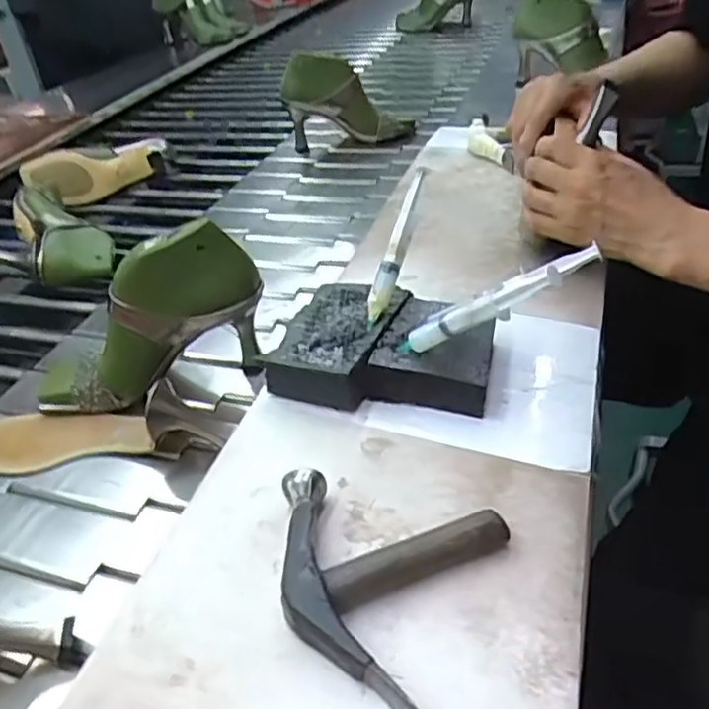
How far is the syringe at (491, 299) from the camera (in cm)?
45.9
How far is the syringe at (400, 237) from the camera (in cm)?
55.2
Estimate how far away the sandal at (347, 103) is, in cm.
110.6
